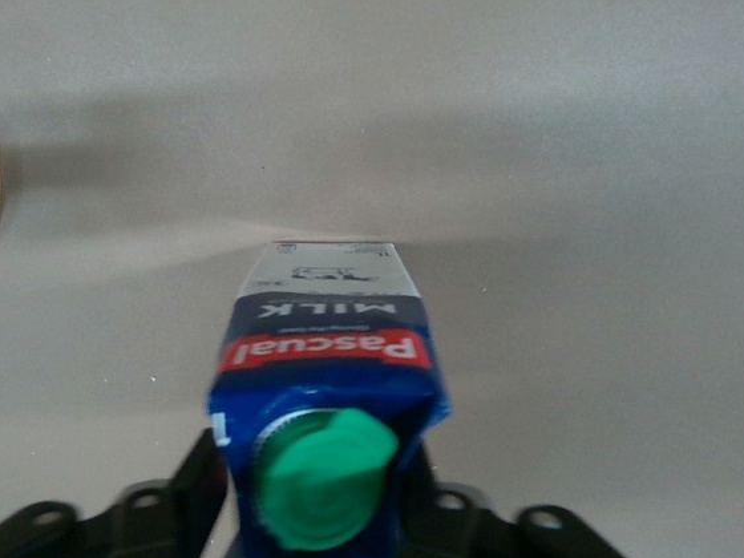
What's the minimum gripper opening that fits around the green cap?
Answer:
3.1 cm
